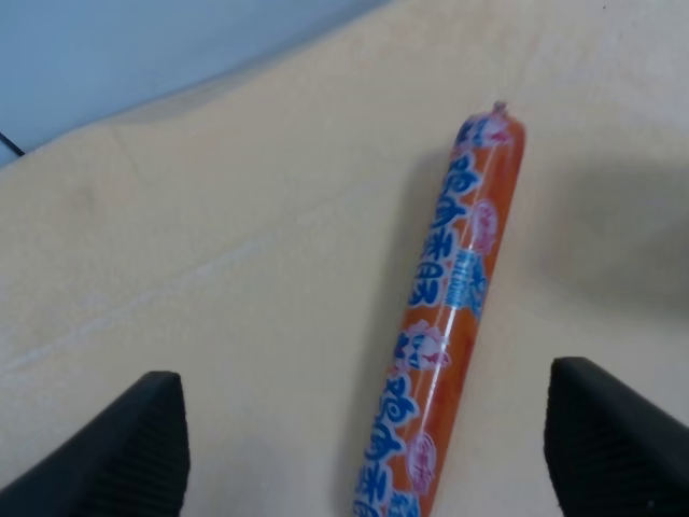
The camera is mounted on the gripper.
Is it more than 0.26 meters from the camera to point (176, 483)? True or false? false
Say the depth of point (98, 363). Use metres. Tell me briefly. Looks like 0.287 meters.
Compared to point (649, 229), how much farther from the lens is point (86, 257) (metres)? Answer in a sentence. My estimate is 0.043 meters.
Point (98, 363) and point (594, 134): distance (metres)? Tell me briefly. Roughly 0.237 meters in a straight line.
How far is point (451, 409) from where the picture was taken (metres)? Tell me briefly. Close to 0.230 meters.
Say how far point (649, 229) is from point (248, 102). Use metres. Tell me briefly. approx 0.195 meters
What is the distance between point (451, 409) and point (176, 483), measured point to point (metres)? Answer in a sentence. It comes to 0.135 meters.
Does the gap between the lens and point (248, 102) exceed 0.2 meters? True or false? true
